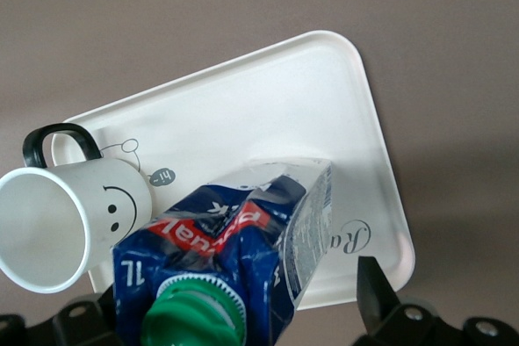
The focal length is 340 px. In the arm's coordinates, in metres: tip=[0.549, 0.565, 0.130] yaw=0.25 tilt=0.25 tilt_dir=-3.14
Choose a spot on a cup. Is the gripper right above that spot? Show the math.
Cup: pixel (65, 213)
Spot straight below the gripper: (307, 201)
Offset right in the picture ≈ -0.213 m
Offset up in the picture ≈ -0.012 m
Picture right, in the arm's axes = (cos(yaw), sin(yaw)) = (cos(0.25), sin(0.25)) = (0.969, 0.247)
Picture up, in the arm's axes = (-sin(yaw), cos(yaw)) = (-0.247, 0.969)
Move = offset right · picture right + offset up · picture up = -0.213 · (0.969, 0.247) + (-0.012) · (-0.247, 0.969) = (-0.203, -0.064) m
Goal = tip + move = (0.549, 0.565) + (-0.203, -0.064) = (0.346, 0.501) m
Distance to move = √((-0.203)² + (-0.064)²) = 0.213 m
Lined up (within 0.02 m)? 0.213 ≥ 0.02, so no
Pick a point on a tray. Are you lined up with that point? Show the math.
Tray: pixel (291, 99)
Spot straight below the gripper: (307, 201)
Offset right in the picture ≈ -0.011 m
Offset up in the picture ≈ 0.087 m
Picture right, in the arm's axes = (cos(yaw), sin(yaw)) = (cos(0.25), sin(0.25)) = (0.969, 0.247)
Picture up, in the arm's axes = (-sin(yaw), cos(yaw)) = (-0.247, 0.969)
Move = offset right · picture right + offset up · picture up = -0.011 · (0.969, 0.247) + 0.087 · (-0.247, 0.969) = (-0.032, 0.082) m
Goal = tip + move = (0.549, 0.565) + (-0.032, 0.082) = (0.517, 0.647) m
Distance to move = √((-0.032)² + 0.082²) = 0.088 m
Lined up (within 0.02 m)? 0.088 ≥ 0.02, so no
